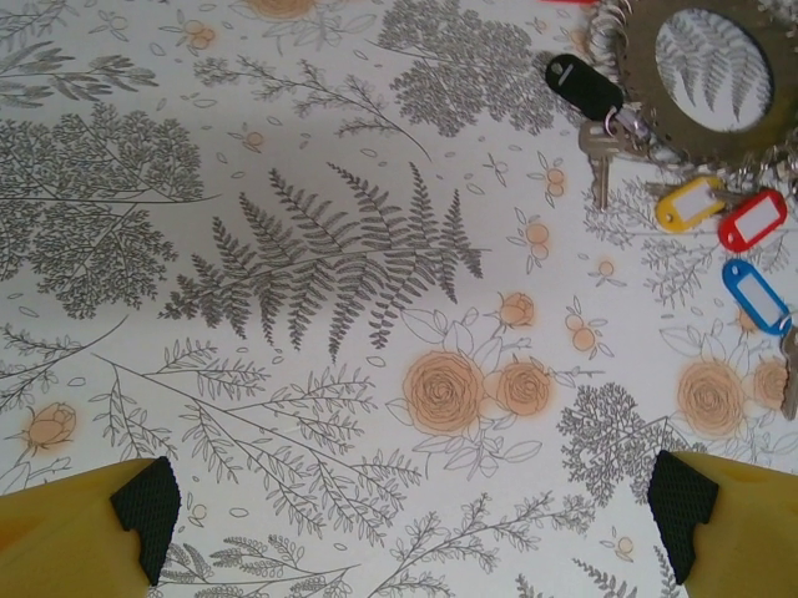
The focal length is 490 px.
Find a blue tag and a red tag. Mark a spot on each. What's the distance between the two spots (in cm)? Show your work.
Blue tag: pixel (743, 280), depth ≈ 27.6 cm
Red tag: pixel (763, 212), depth ≈ 28.5 cm
Difference across the image ≈ 4.5 cm
Depth difference = 28.5 − 27.6 = 0.9 cm
Straight-line distance = √(difference across the image² + depth difference²) = √(4.5² + 0.9²) = 4.6 cm
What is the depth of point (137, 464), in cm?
8.4
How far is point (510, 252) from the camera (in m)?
0.26
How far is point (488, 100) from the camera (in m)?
0.28
